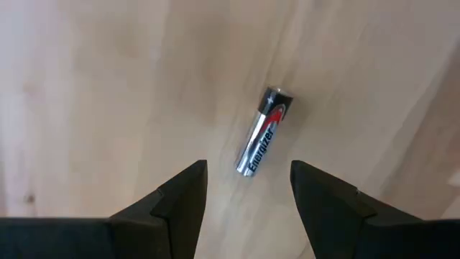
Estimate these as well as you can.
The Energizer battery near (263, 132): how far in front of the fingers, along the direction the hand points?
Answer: Around 21 mm
